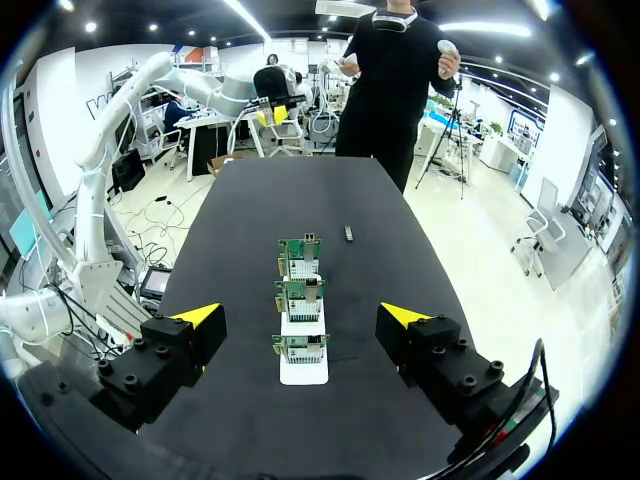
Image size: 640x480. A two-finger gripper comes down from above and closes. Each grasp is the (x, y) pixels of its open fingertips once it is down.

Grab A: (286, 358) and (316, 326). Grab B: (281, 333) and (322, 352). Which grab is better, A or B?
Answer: A

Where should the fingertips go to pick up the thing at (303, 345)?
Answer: [[267, 346], [334, 340]]

